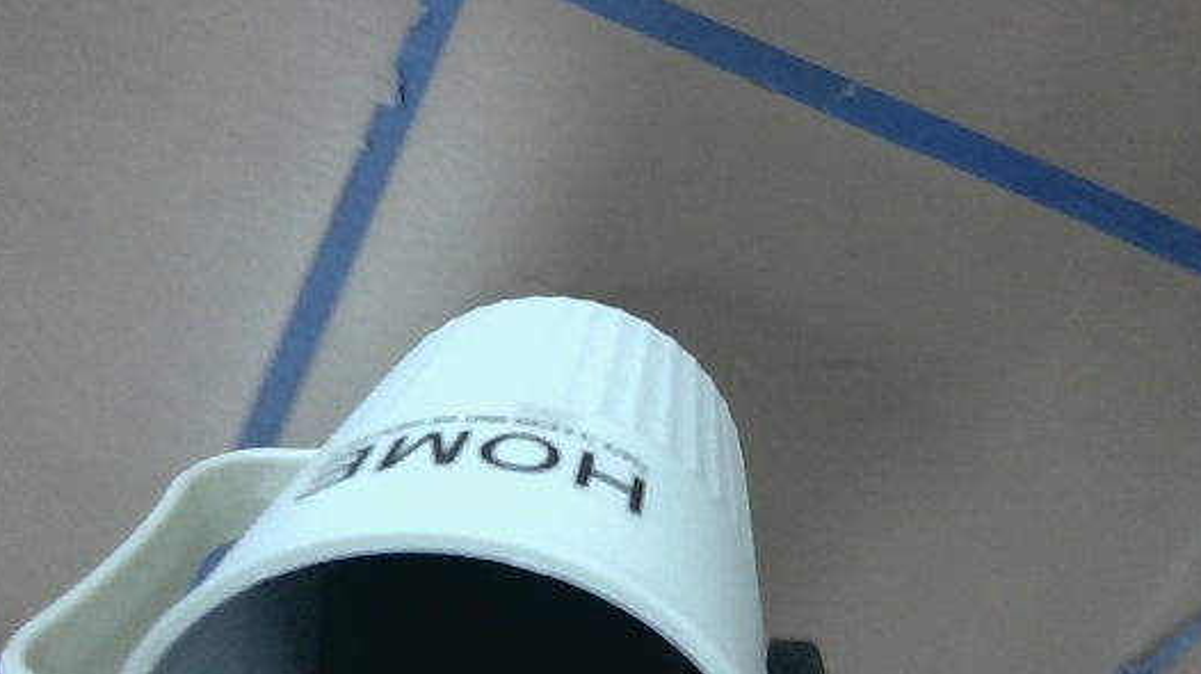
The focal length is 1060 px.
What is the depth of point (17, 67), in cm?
26.8
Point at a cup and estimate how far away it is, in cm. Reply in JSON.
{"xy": [471, 599], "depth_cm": 21.1}
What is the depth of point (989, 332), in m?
0.269
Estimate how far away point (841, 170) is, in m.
0.264
